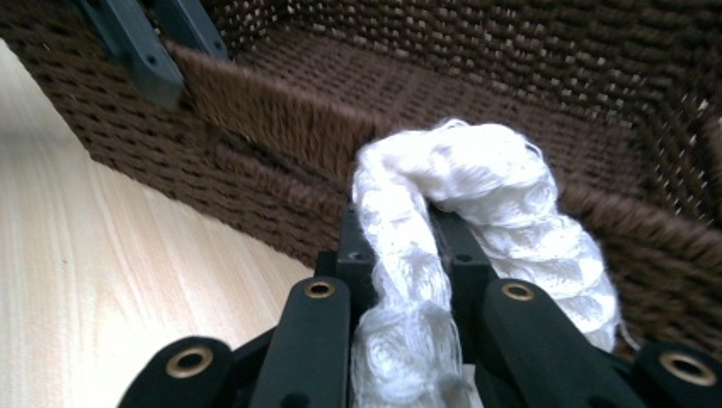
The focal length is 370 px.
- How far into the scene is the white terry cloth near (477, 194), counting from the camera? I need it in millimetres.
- Approx. 82 mm.
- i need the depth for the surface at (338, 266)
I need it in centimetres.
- Approx. 7.7 cm.
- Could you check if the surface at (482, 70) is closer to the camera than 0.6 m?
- Yes.
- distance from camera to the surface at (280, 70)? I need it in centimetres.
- Approx. 35.3 cm.
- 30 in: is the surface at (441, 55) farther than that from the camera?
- No.
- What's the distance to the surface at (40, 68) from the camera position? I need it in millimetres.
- Approx. 212 mm.
